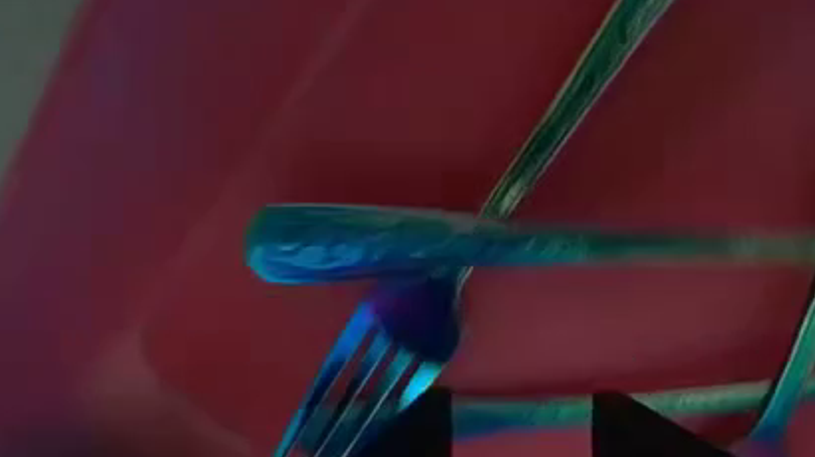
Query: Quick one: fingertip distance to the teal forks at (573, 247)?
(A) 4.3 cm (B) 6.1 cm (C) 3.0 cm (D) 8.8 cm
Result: A
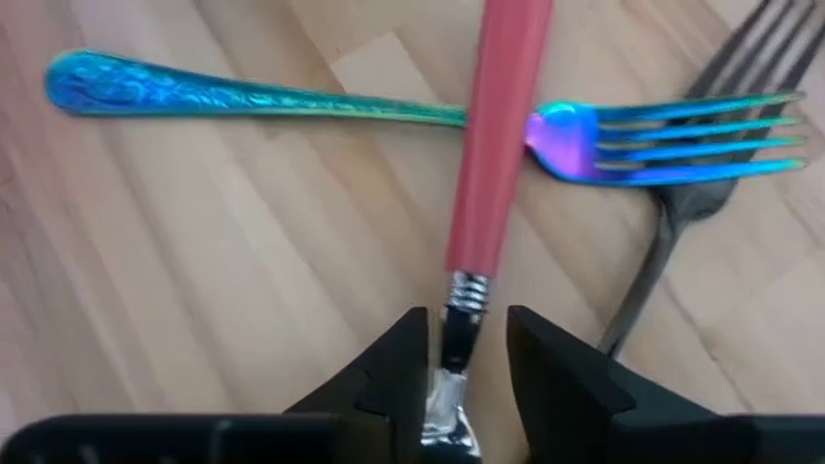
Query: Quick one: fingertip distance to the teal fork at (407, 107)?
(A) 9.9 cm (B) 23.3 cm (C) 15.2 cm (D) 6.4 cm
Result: D
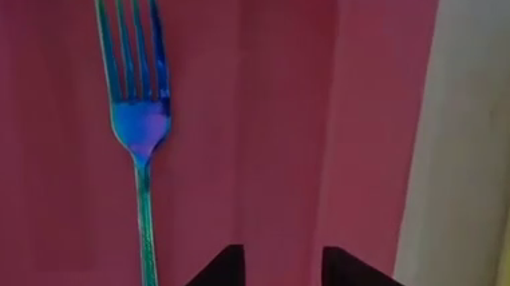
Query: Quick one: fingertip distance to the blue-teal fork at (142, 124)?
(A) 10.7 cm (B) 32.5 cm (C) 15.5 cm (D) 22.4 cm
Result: A
